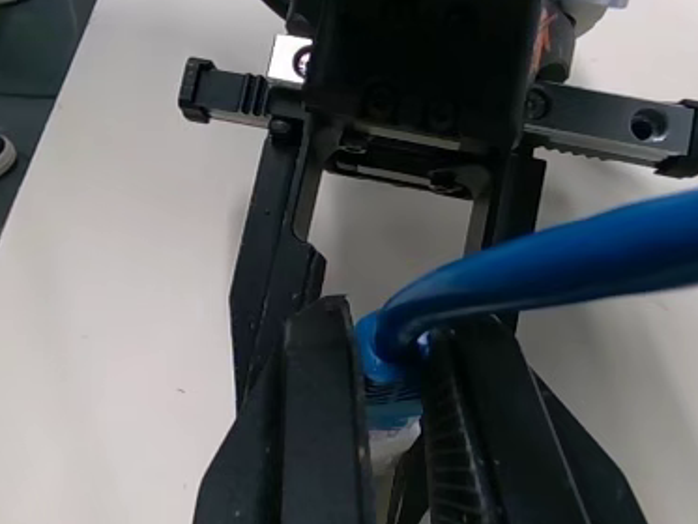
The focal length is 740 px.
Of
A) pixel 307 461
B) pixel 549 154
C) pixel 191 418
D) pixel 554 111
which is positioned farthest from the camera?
pixel 549 154

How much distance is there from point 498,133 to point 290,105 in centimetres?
3.7

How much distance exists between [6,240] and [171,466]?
8.3 centimetres

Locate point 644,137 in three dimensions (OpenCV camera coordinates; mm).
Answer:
(51, -22, 132)

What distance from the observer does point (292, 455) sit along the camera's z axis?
0.217 feet

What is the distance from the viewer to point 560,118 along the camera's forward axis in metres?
0.13

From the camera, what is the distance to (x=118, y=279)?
0.619 feet

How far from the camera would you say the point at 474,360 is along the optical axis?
0.251ft

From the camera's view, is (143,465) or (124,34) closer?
(143,465)

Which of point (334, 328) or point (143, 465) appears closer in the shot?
point (334, 328)

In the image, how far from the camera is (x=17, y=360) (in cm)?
17.3

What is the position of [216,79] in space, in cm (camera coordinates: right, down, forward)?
(-2.7, -3.7, 14.8)

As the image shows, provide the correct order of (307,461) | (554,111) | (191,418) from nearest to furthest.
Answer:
(307,461), (554,111), (191,418)

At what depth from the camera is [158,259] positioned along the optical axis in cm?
19.3

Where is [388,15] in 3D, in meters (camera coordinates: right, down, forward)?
(0.006, -0.039, 0.118)

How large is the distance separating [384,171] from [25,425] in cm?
9.8

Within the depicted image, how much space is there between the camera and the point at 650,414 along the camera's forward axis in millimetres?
176

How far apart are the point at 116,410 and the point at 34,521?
1.11 inches

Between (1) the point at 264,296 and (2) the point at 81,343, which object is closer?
(1) the point at 264,296

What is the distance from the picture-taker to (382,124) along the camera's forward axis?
12.0 centimetres

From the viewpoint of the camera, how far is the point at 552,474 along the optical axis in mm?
66

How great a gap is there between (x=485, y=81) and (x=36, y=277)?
0.13 metres

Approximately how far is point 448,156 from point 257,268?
0.136 feet
